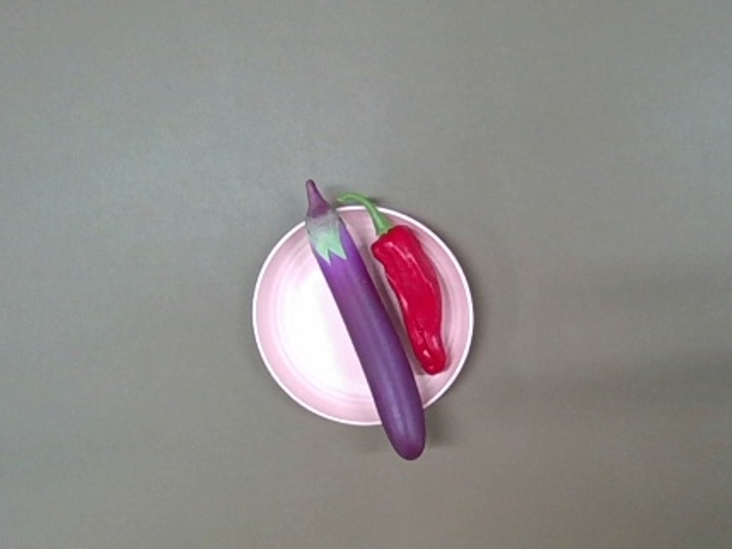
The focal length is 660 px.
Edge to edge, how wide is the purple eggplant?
3.6 centimeters
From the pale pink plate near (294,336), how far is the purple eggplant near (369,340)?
9.1 centimeters
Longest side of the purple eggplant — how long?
25.1 centimeters
